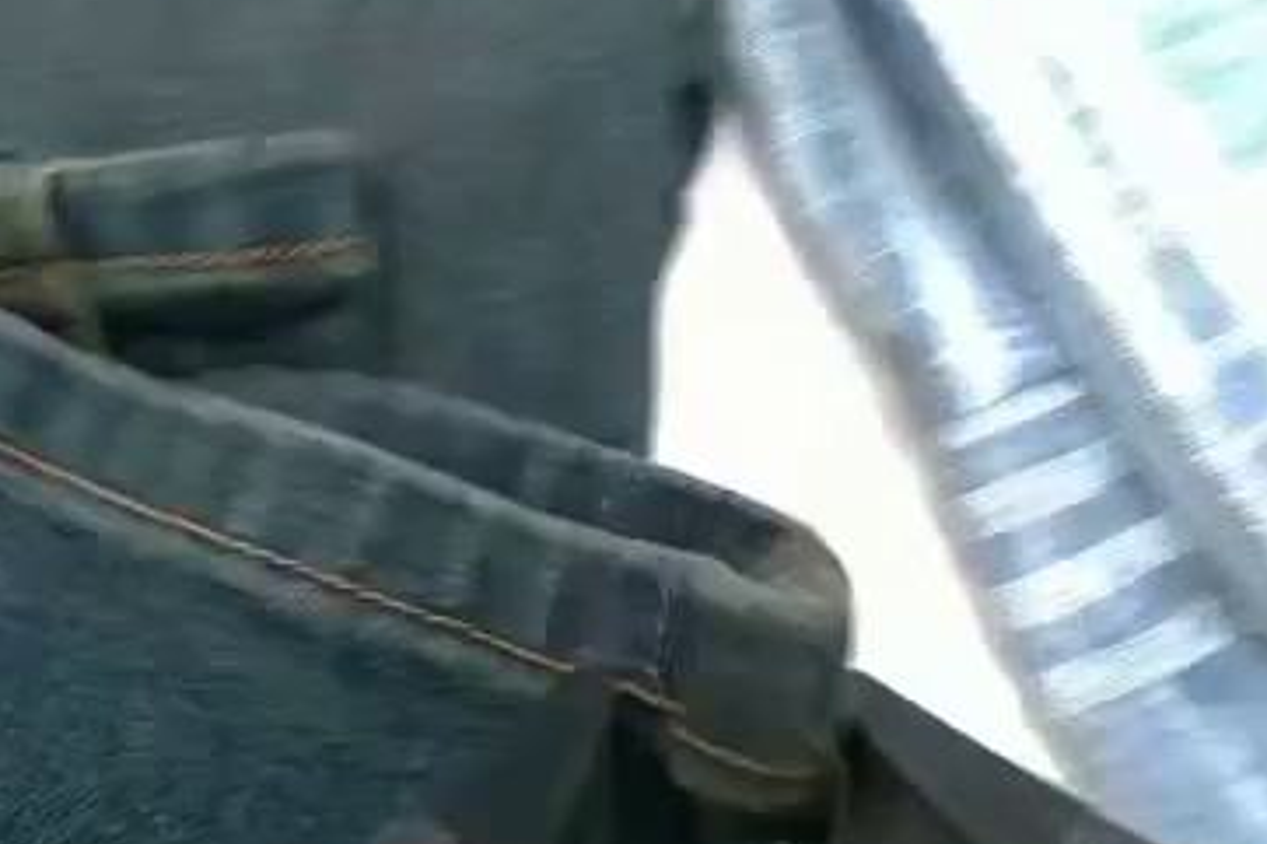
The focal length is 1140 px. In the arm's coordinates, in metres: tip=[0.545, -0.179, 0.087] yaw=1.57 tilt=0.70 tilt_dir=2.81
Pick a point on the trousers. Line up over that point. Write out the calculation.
Trousers: at (705, 712)
Where the gripper would land: (716, 727)
Gap right in the picture ≈ -0.005 m
Gap up in the picture ≈ 0.000 m
Picture right, in the arm's axes = (cos(yaw), sin(yaw)) = (cos(1.57), sin(1.57)) = (0.001, 1.000)
Picture up, in the arm's axes = (-sin(yaw), cos(yaw)) = (-1.000, 0.001)
Move = gap right × picture right + gap up × picture up = -0.005 × (0.001, 1.000) + 0.000 × (-1.000, 0.001) = (0.000, -0.005) m
New position = tip + move = (0.545, -0.179) + (0.000, -0.005) = (0.545, -0.184) m
Length of the move = √(0.000² + (-0.005)²) = 0.005 m
Lined up already (within 0.02 m)? 0.005 < 0.02, so yes
